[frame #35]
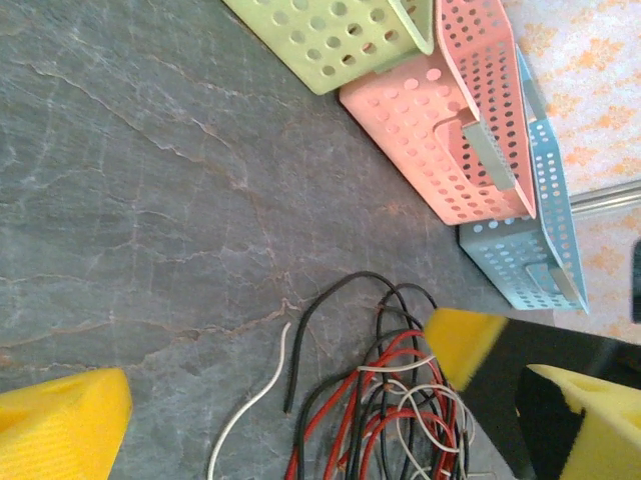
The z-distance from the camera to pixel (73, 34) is 154mm.
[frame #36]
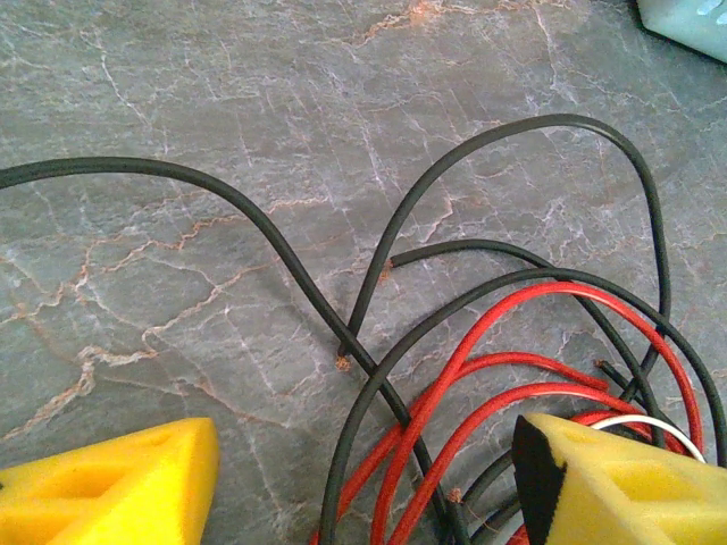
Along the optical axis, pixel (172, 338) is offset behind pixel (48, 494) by 32mm.
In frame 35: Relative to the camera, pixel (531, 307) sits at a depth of 507mm.
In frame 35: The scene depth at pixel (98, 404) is 83mm.
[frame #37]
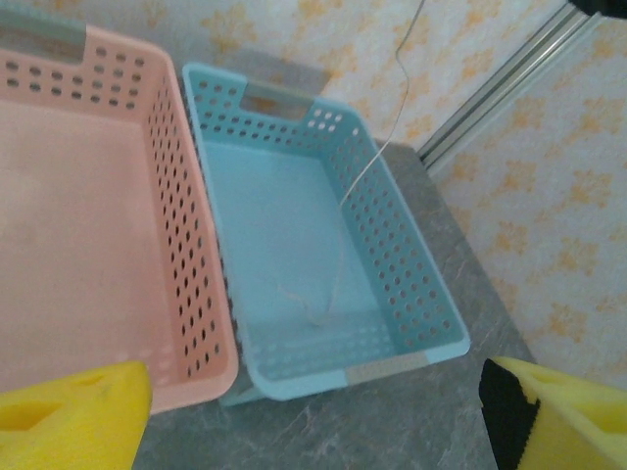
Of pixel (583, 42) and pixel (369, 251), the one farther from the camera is pixel (583, 42).
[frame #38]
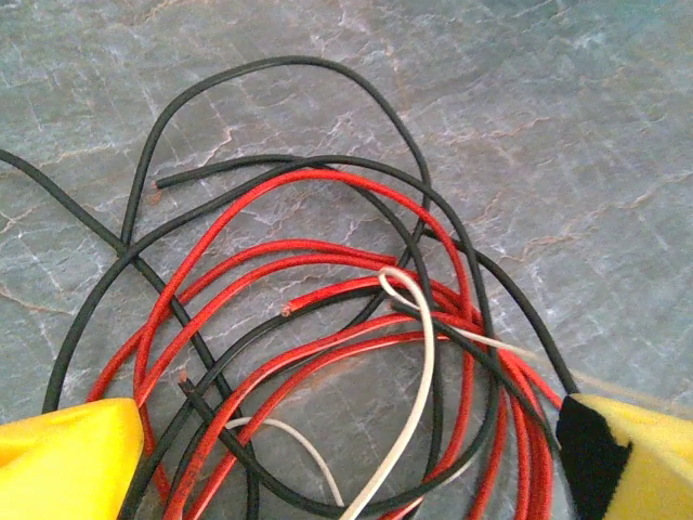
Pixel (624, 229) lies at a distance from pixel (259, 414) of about 181mm.
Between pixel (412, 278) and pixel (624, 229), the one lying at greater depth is pixel (624, 229).
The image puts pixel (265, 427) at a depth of 131mm.
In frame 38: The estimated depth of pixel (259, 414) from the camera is 126mm.
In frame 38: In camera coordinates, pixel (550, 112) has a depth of 210mm.
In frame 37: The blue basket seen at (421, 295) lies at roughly 369mm from the camera.
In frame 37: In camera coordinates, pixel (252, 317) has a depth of 327mm.
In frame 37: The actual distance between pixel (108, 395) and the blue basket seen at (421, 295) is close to 328mm.
